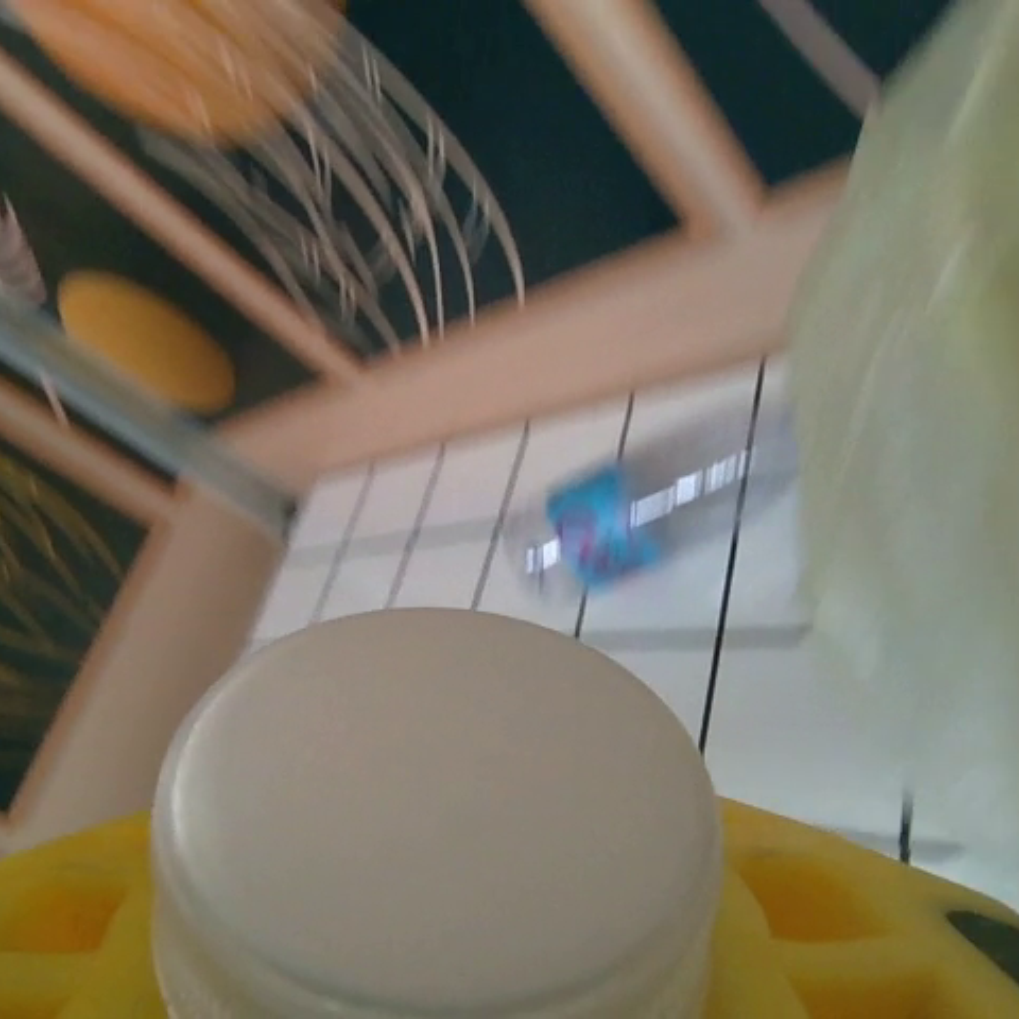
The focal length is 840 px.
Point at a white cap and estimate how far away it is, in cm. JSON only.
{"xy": [427, 807], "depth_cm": 6.0}
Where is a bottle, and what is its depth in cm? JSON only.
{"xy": [633, 510], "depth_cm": 48.2}
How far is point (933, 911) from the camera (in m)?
0.062
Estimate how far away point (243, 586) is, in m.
0.938
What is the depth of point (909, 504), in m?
0.121
